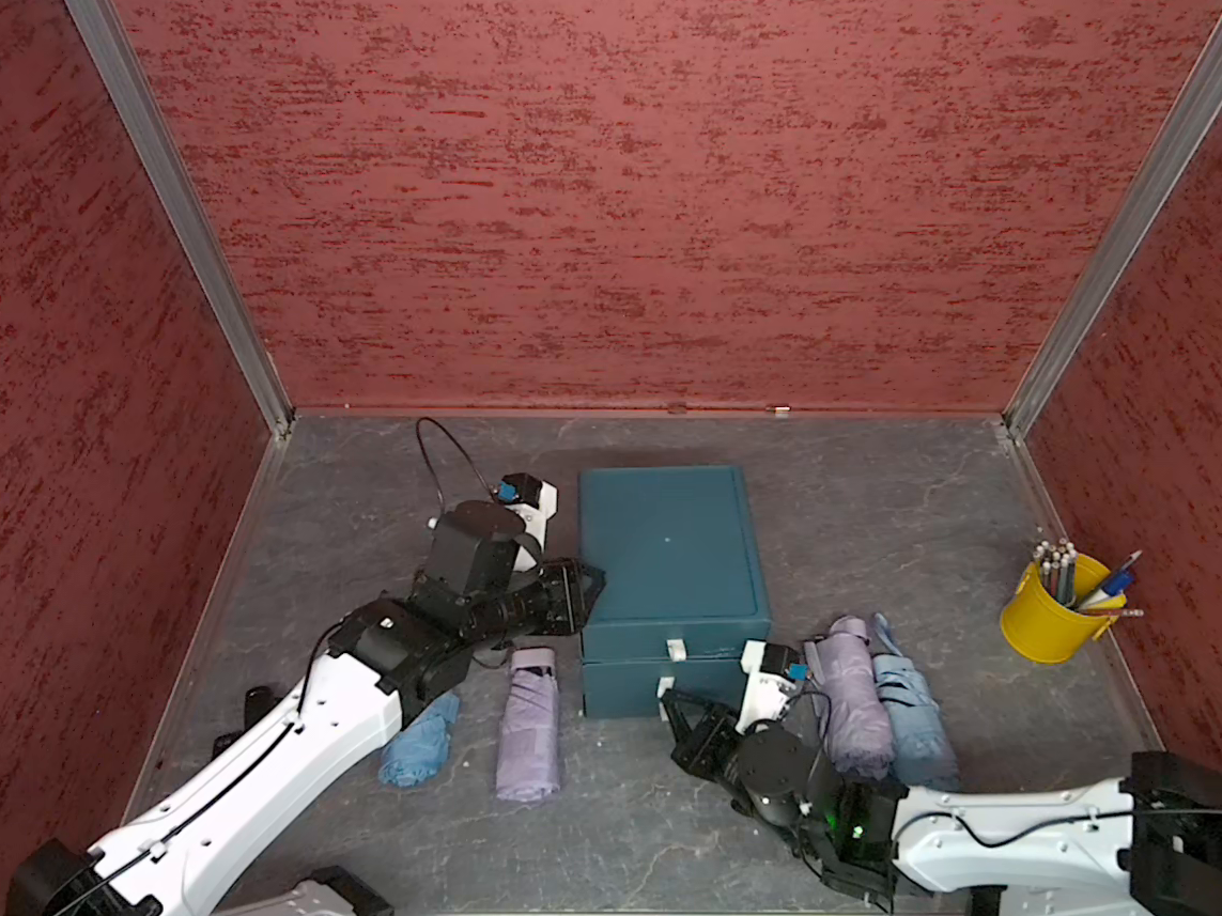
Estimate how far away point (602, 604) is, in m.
0.760
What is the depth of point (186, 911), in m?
0.413
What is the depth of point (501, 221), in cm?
100.8
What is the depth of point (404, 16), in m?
0.814
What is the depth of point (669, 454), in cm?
118.7
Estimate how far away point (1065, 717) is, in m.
0.923
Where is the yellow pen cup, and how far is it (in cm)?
(1043, 627), 92.1 cm
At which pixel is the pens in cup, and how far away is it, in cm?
(1058, 560), 85.5 cm
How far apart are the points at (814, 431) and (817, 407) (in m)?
0.069
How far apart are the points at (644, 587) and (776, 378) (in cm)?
56.7
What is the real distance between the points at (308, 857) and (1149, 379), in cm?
114.2
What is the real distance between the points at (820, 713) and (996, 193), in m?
0.686
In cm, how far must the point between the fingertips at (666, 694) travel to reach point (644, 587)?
12.4
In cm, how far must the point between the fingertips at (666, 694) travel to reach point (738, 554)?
16.5
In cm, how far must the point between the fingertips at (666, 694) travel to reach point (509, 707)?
20.4
